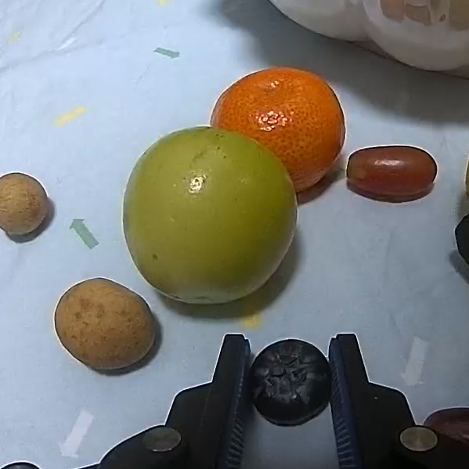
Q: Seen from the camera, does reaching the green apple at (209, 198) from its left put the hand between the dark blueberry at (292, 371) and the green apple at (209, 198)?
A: no
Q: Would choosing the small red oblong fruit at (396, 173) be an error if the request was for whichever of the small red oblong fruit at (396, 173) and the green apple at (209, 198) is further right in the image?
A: no
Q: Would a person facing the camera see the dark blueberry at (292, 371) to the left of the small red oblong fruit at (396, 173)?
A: no
